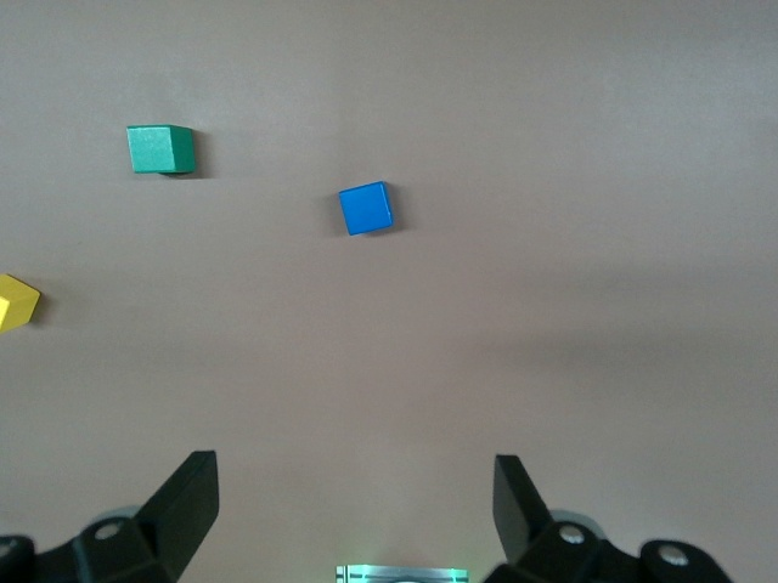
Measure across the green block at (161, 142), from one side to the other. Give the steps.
Physical size ~ 4.9 cm
Edges: (161, 125), (161, 173)
Apparent size = 173 - 125 = 48 px
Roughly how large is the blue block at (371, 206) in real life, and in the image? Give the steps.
Physical size ~ 5.1 cm
Edges: (344, 214), (389, 202)
Apparent size = sqrt((389 - 344)**2 + (214 - 202)**2) = 47 px
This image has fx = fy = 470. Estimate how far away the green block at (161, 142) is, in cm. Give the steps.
Depth = focal length * physical size / apparent size = 470 * 4.9 / 48 = 48.0 cm
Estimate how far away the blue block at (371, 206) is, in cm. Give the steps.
Depth = focal length * physical size / apparent size = 470 * 5.1 / 47 = 51.0 cm
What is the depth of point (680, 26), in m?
0.498
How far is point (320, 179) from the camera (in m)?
0.552
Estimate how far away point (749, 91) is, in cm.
51.0
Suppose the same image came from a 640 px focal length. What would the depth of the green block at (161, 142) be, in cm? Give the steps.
Depth = focal length * physical size / apparent size = 640 * 4.9 / 48 = 65.3 cm
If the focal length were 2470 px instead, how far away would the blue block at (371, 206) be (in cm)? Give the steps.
Depth = focal length * physical size / apparent size = 2470 * 5.1 / 47 = 268.0 cm
